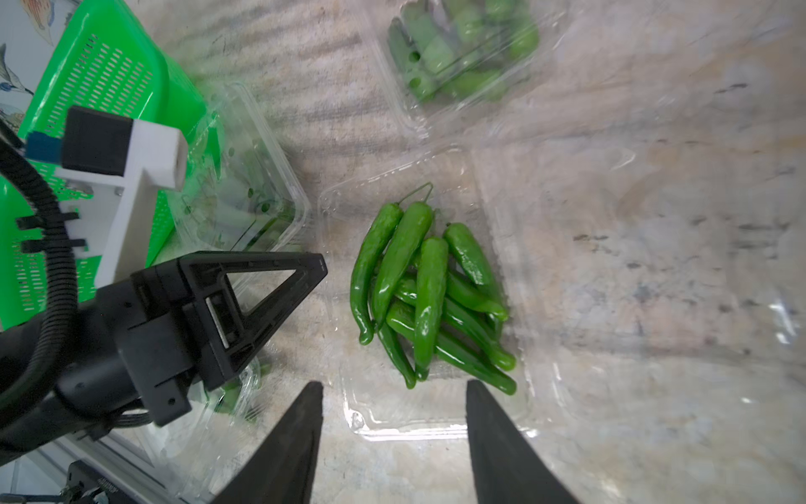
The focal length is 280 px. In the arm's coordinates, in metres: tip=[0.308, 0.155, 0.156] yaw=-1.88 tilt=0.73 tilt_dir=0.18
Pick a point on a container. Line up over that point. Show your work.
Container: at (482, 55)
Going straight down, the gripper lands at: (458, 345)
Gap right in the image ≈ 0.028 m
Gap up in the image ≈ 0.196 m
Image right, in the arm's axes = (cos(yaw), sin(yaw)) = (cos(-1.88), sin(-1.88)) = (-0.304, -0.953)
Image up, in the arm's axes = (-sin(yaw), cos(yaw)) = (0.953, -0.304)
Move = gap right × image right + gap up × image up = 0.028 × (-0.304, -0.953) + 0.196 × (0.953, -0.304) = (0.178, -0.086) m
New position = tip + move = (0.308, 0.155) + (0.178, -0.086) = (0.486, 0.069) m
Distance to move = √(0.178² + (-0.086)²) = 0.198 m
Lined up to begin with (within 0.02 m)? 0.198 ≥ 0.02, so no
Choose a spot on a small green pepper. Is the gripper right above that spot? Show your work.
Small green pepper: at (390, 214)
Going straight down, the gripper lands at: (458, 345)
Gap right in the image ≈ -0.047 m
Gap up in the image ≈ 0.090 m
Image right, in the arm's axes = (cos(yaw), sin(yaw)) = (cos(-1.88), sin(-1.88)) = (-0.304, -0.953)
Image up, in the arm's axes = (-sin(yaw), cos(yaw)) = (0.953, -0.304)
Move = gap right × image right + gap up × image up = -0.047 × (-0.304, -0.953) + 0.090 × (0.953, -0.304) = (0.100, 0.017) m
New position = tip + move = (0.308, 0.155) + (0.100, 0.017) = (0.408, 0.172) m
Distance to move = √(0.100² + 0.017²) = 0.101 m
Lined up (within 0.02 m)? 0.101 ≥ 0.02, so no
